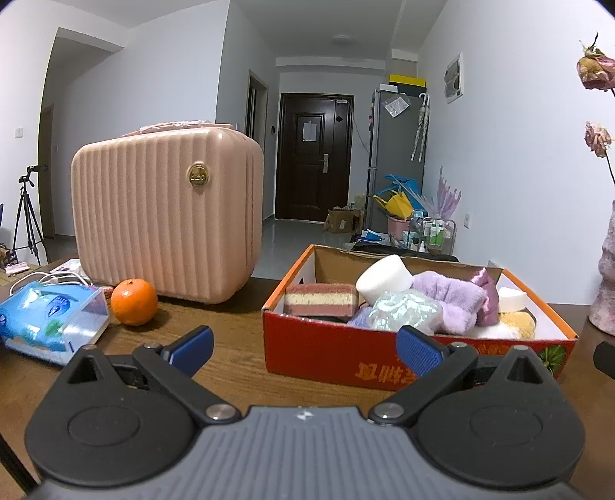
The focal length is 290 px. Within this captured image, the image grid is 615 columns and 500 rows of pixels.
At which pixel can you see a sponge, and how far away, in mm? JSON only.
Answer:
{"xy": [320, 300], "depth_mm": 282}

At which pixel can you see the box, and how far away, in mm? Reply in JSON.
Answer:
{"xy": [326, 346], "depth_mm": 237}

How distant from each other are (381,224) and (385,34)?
2.392 meters

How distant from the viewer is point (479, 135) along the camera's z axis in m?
1.362

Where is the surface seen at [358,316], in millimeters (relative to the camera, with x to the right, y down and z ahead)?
(52, 59, 278)

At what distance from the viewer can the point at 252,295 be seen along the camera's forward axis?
0.424m

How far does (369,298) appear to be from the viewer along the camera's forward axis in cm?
30.7

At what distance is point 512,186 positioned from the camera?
103.6 centimetres

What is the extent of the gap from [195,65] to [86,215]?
2.619 meters

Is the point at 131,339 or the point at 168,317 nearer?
the point at 131,339

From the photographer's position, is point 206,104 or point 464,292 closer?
point 464,292

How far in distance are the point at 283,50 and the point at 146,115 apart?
2.366 m

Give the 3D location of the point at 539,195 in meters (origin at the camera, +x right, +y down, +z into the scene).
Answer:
(0.913, -0.243, 0.829)

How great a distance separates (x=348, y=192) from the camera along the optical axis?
4.547 metres

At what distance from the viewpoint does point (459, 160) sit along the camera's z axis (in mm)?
1699

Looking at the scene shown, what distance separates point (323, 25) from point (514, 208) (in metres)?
3.073

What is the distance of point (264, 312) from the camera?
0.792ft

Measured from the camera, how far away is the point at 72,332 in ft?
0.707

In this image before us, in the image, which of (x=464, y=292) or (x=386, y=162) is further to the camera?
(x=386, y=162)

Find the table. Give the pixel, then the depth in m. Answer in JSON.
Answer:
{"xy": [230, 369], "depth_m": 0.262}
